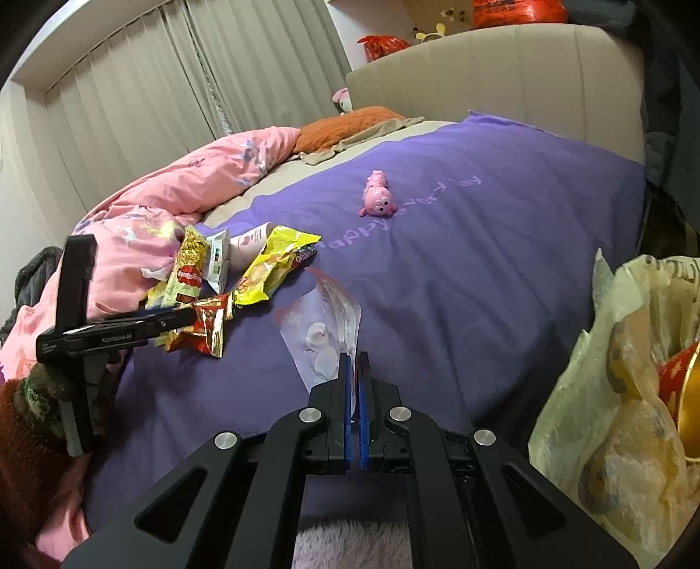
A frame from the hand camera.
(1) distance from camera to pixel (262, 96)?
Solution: 1.592 meters
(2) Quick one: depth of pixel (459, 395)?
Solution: 0.136 meters
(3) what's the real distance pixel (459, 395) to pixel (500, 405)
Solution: 0.029 meters
